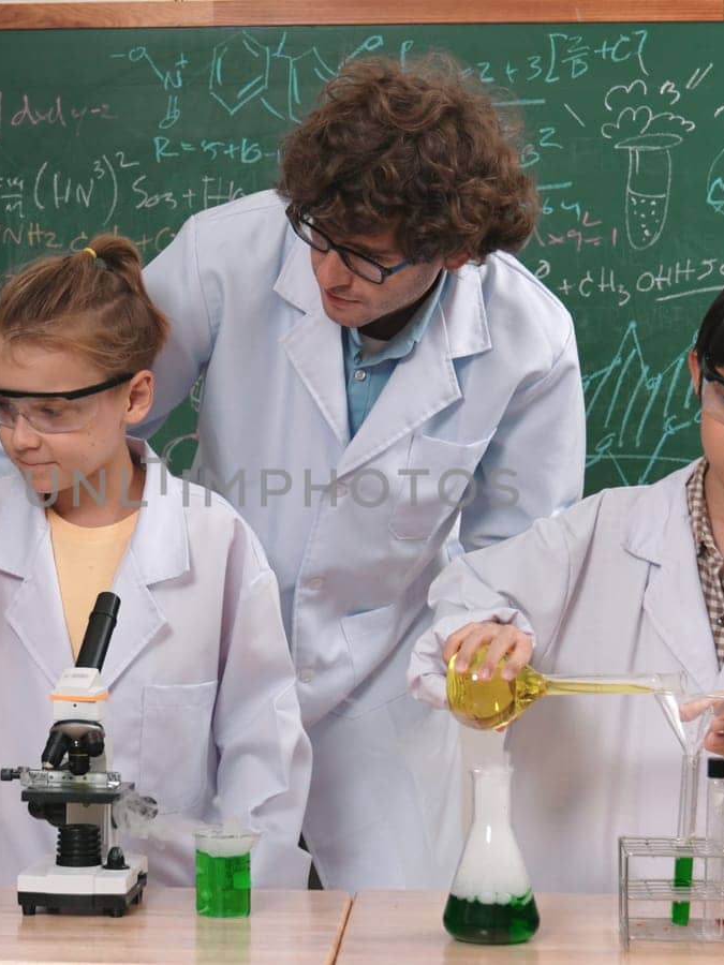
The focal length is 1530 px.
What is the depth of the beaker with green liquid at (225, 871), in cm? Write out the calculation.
Opposite edges: (225, 824), (225, 918)
Actual span ≈ 10.8 cm
Span in pixels = 918 - 824 = 94 px
Distance from the camera = focal length * actual span / span in pixels = 1530 * 10.8 / 94 = 175.8 cm
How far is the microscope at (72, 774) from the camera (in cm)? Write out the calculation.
Opposite edges: (96, 597), (127, 914)
Actual span ≈ 36.7 cm
Span in pixels = sqrt((127 - 96)^2 + (914 - 597)^2) = 319 px
Distance from the camera = focal length * actual span / span in pixels = 1530 * 36.7 / 319 = 176.0 cm
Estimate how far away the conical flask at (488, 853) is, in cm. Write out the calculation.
Opposite edges: (491, 763), (490, 945)
Actual span ≈ 19.7 cm
Span in pixels = sqrt((491 - 490)^2 + (945 - 763)^2) = 182 px
Distance from the camera = focal length * actual span / span in pixels = 1530 * 19.7 / 182 = 165.6 cm
